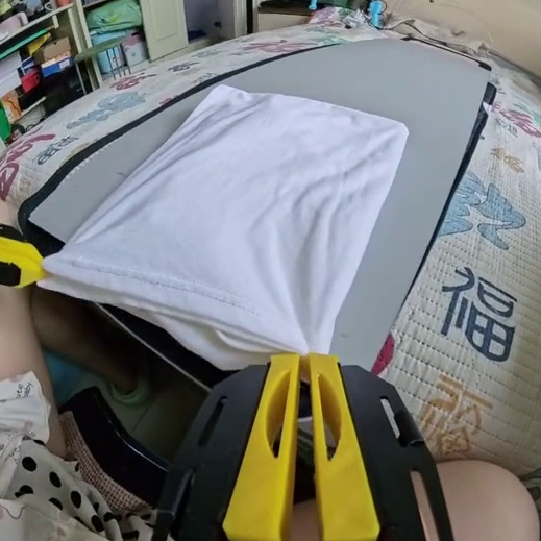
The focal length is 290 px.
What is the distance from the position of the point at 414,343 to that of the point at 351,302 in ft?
0.219

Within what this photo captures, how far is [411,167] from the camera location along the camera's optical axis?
0.362m

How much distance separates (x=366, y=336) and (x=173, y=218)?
215 mm

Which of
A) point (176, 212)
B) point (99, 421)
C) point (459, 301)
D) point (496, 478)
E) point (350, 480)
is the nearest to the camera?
point (350, 480)

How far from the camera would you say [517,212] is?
1.131 feet

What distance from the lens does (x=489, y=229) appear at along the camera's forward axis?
317 millimetres

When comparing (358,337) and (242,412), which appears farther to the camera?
(358,337)

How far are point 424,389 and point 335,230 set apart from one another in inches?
6.49

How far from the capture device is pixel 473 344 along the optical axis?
222 mm

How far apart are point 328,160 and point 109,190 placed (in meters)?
0.271

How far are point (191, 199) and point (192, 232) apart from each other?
0.051 meters

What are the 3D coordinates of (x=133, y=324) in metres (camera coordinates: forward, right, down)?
(0.249, -0.123, 0.042)

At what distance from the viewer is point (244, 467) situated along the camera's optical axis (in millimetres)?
63

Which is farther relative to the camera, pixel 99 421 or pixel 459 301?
pixel 99 421

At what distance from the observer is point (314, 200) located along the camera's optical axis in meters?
0.302

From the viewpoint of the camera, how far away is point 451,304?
0.249 metres

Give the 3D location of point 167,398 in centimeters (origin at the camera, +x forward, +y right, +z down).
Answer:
(78.2, -31.5, 35.4)

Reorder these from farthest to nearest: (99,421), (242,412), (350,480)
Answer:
(99,421), (242,412), (350,480)

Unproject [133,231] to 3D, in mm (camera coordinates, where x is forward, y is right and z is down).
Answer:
(284, -134, -44)

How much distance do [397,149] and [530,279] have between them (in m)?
0.237

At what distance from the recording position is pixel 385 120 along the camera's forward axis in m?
0.403

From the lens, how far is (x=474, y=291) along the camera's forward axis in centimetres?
25.8

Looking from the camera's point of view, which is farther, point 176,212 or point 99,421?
point 99,421
